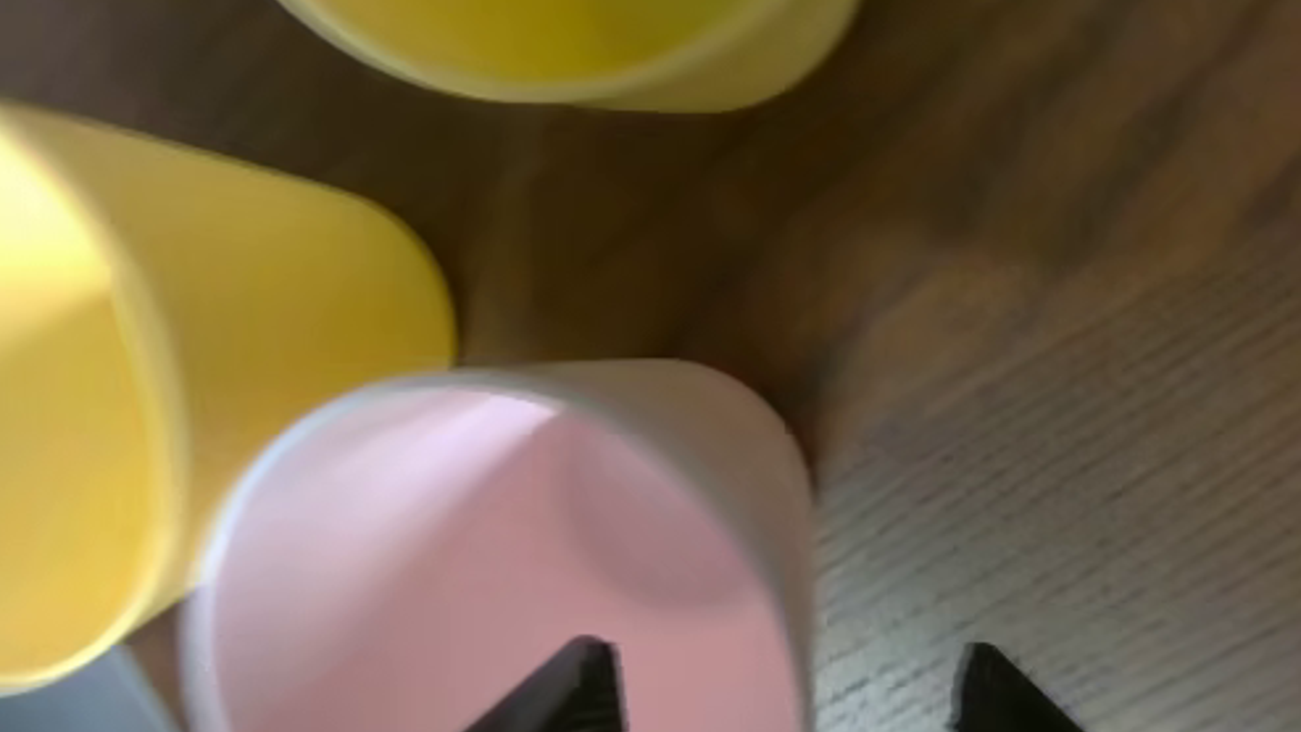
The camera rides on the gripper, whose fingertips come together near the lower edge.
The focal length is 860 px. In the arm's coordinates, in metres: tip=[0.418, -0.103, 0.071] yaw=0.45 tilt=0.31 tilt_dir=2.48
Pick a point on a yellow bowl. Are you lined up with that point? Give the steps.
Yellow bowl: pixel (185, 293)
Spot straight below the gripper: (834, 514)
Gap right in the image ~ -0.072 m
Gap up in the image ~ 0.045 m
Image right, in the arm's axes = (cos(yaw), sin(yaw)) = (cos(0.45), sin(0.45)) = (0.900, 0.435)
Image up, in the arm's axes = (-sin(yaw), cos(yaw)) = (-0.435, 0.900)
Move = gap right * image right + gap up * image up = -0.072 * (0.900, 0.435) + 0.045 * (-0.435, 0.900) = (-0.084, 0.009) m
Target = tip + move = (0.418, -0.103) + (-0.084, 0.009) = (0.334, -0.094) m
Distance to move = sqrt((-0.084)**2 + 0.009**2) = 0.084 m
Lined up (within 0.02 m)? 0.084 >= 0.02, so no
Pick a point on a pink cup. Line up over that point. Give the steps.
Pink cup: pixel (607, 509)
Spot straight below the gripper: (834, 514)
Gap right in the image ~ -0.046 m
Gap up in the image ~ 0.000 m
Image right, in the arm's axes = (cos(yaw), sin(yaw)) = (cos(0.45), sin(0.45)) = (0.900, 0.435)
Image up, in the arm's axes = (-sin(yaw), cos(yaw)) = (-0.435, 0.900)
Move = gap right * image right + gap up * image up = -0.046 * (0.900, 0.435) + 0.000 * (-0.435, 0.900) = (-0.041, -0.020) m
Target = tip + move = (0.418, -0.103) + (-0.041, -0.020) = (0.377, -0.123) m
Distance to move = sqrt((-0.041)**2 + (-0.020)**2) = 0.046 m
Lined up before moving (within 0.02 m)? 0.046 >= 0.02, so no
